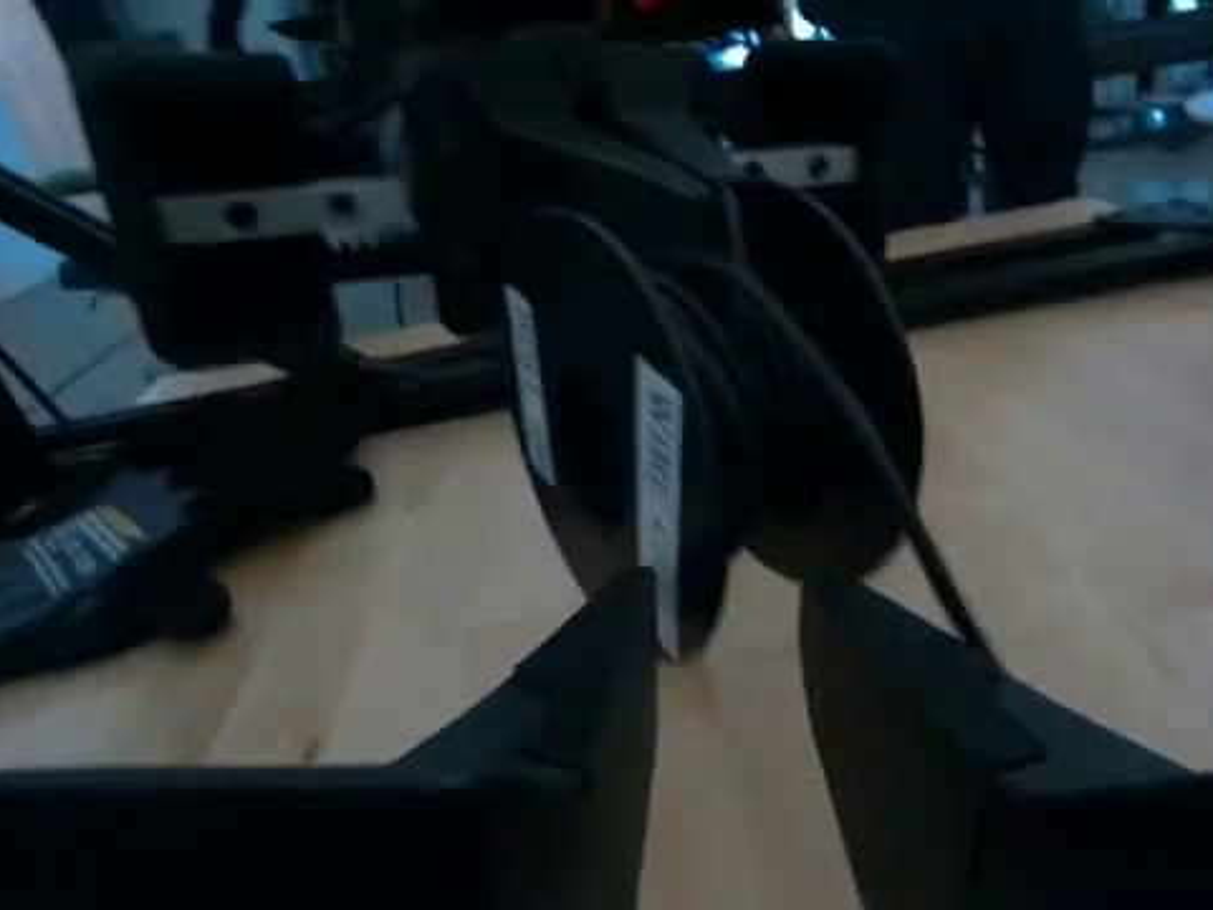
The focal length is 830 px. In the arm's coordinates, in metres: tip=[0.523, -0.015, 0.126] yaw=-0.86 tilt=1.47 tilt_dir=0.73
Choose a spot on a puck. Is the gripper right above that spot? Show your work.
Puck: pixel (703, 433)
Spot straight below the gripper: below the picture
Offset right in the picture: about 0.000 m
Offset up in the picture: about 0.008 m
Picture right, in the arm's axes = (cos(yaw), sin(yaw)) = (cos(-0.86), sin(-0.86)) = (0.652, -0.758)
Picture up, in the arm's axes = (-sin(yaw), cos(yaw)) = (0.758, 0.652)
Move = offset right * picture right + offset up * picture up = 0.000 * (0.652, -0.758) + 0.008 * (0.758, 0.652) = (0.006, 0.005) m
Goal = tip + move = (0.523, -0.015) + (0.006, 0.005) = (0.529, -0.010) m
Distance to move = sqrt(0.006^2 + 0.005^2) = 0.008 m
Lined up (within 0.02 m)? 0.008 < 0.02, so yes
